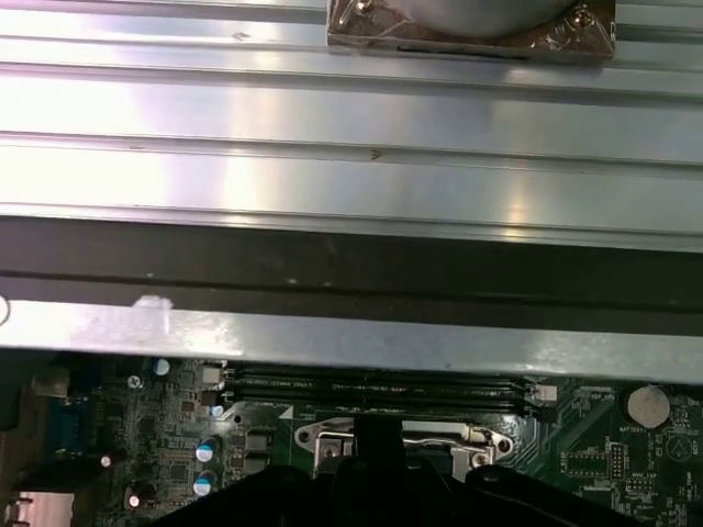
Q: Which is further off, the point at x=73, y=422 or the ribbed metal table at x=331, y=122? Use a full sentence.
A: Checking the point at x=73, y=422 against the ribbed metal table at x=331, y=122, the farther from the camera turns out to be the ribbed metal table at x=331, y=122.
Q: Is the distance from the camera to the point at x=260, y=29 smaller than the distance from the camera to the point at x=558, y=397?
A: Nope
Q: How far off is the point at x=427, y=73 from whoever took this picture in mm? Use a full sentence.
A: From the lens, the point at x=427, y=73 is about 245 mm away.
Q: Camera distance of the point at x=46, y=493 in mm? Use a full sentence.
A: Measured from the camera, the point at x=46, y=493 is 173 mm away.
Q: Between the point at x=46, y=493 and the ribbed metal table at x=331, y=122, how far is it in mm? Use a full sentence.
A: The distance separating the ribbed metal table at x=331, y=122 and the point at x=46, y=493 is roughly 217 mm.
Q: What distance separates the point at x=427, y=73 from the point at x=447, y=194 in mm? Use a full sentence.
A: The Euclidean distance from the point at x=427, y=73 to the point at x=447, y=194 measures 70 mm.
